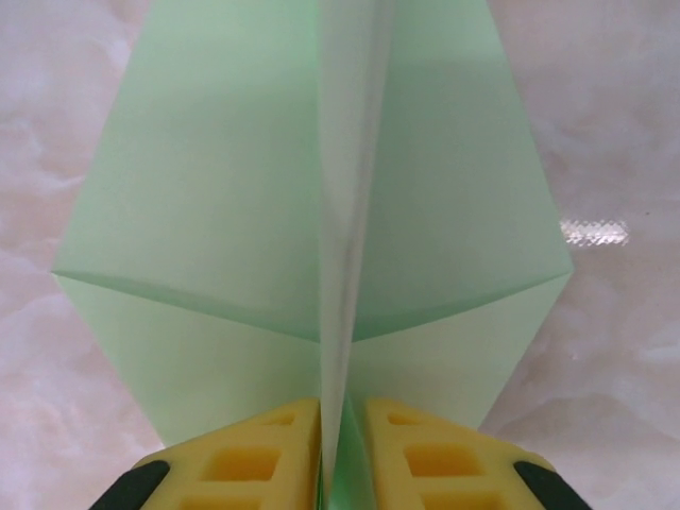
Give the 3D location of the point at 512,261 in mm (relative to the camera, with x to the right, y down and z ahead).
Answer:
(38, 1, 92)

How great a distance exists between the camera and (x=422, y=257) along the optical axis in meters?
0.094

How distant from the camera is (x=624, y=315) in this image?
92 millimetres

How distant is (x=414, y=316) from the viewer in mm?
95

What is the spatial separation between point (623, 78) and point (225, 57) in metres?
0.085

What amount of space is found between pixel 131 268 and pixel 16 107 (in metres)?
0.048

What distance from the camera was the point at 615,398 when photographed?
95mm

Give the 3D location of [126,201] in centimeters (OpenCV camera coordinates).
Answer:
(-5.1, -1.4, 10.0)

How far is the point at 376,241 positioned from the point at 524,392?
0.049 meters

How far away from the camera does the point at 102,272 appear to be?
0.102 metres

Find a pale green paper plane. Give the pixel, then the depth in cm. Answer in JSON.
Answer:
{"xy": [224, 213], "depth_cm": 9.8}

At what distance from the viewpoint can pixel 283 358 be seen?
99 millimetres

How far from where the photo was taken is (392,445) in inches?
2.68

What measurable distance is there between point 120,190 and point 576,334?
4.38 inches

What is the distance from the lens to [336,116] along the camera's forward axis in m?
0.093
